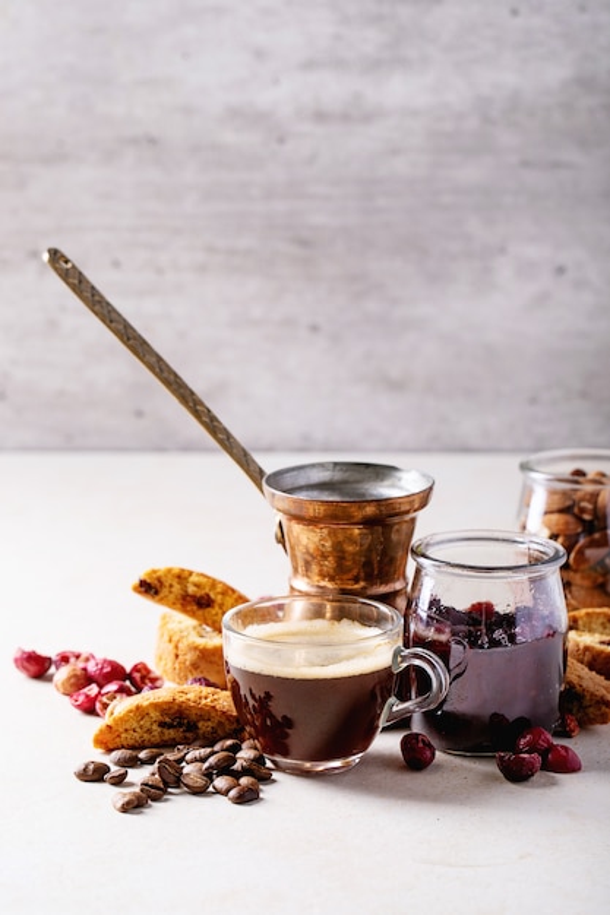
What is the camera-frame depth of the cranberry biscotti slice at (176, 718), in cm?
86.4
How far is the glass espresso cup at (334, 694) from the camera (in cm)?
83.5
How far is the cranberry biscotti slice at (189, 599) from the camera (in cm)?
92.2
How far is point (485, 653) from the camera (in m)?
0.854
